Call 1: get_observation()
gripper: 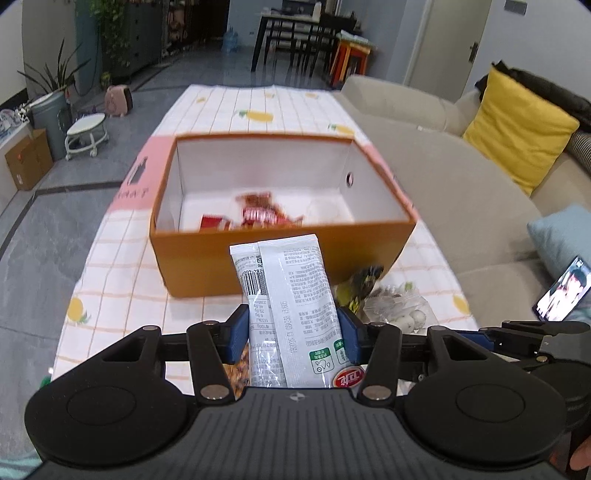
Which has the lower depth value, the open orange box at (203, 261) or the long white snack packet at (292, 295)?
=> the long white snack packet
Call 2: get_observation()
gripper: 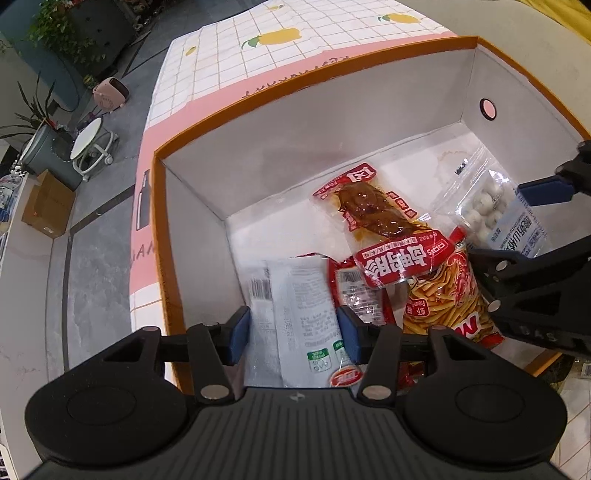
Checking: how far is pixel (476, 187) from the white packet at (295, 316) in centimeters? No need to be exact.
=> 15 centimeters
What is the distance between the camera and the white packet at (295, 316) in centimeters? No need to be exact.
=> 14 centimeters
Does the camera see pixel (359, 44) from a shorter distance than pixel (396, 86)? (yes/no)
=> no
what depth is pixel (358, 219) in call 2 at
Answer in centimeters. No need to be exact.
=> 20 centimeters
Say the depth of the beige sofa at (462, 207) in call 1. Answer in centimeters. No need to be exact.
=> 58 centimeters
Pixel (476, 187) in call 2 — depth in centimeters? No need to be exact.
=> 16 centimeters
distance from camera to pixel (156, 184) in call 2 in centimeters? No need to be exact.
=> 16 centimeters
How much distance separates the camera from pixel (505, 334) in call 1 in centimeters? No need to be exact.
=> 15 centimeters
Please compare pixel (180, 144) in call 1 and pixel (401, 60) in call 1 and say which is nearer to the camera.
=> pixel (180, 144) in call 1
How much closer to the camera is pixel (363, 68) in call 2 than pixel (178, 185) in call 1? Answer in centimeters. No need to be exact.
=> 23 centimeters
